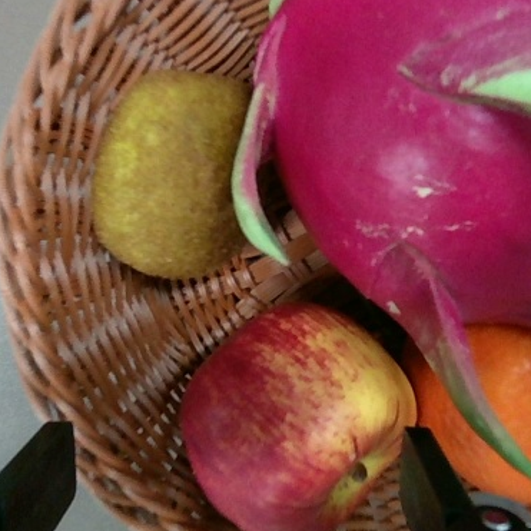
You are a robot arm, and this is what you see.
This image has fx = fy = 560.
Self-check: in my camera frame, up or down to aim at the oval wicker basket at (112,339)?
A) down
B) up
B

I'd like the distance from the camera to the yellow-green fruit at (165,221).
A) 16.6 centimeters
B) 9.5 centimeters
A

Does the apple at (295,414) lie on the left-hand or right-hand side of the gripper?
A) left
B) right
B

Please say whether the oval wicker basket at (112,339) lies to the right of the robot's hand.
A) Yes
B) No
B

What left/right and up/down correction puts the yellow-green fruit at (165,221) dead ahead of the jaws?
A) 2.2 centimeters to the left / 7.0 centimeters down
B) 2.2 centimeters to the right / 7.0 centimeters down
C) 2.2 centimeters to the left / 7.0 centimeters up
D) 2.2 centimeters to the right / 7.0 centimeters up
C

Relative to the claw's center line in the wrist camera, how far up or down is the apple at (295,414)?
1.8 centimeters up.

